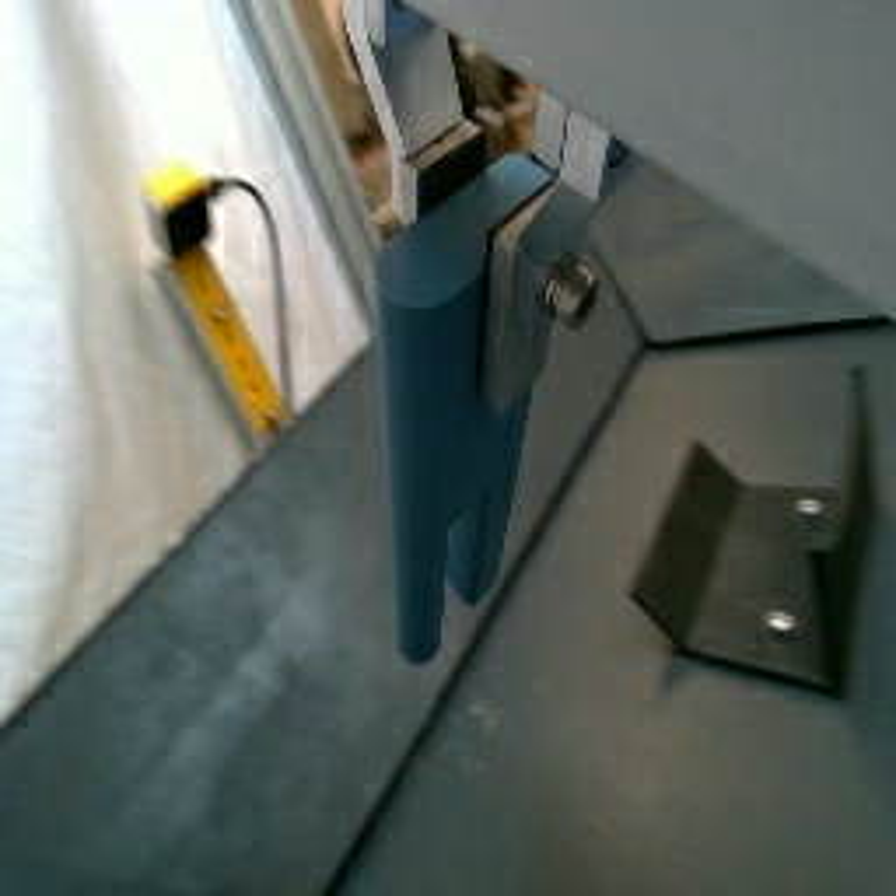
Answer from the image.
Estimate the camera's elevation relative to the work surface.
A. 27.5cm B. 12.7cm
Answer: A.
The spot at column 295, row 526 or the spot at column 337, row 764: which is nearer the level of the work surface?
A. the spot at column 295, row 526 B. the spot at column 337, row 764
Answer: B.
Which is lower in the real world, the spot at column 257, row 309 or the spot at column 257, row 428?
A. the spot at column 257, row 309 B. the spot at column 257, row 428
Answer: B.
